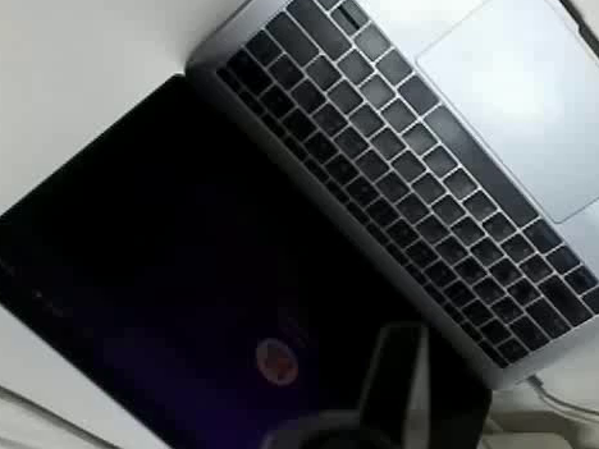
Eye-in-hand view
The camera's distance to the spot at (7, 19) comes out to 25.4 in.
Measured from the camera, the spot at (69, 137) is 26.6 in away.
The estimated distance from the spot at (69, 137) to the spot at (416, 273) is 9.7 in.
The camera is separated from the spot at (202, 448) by 19.0 in.
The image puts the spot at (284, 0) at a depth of 22.2 in.
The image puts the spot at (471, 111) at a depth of 21.9 in.
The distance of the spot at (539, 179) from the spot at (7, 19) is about 13.6 in.
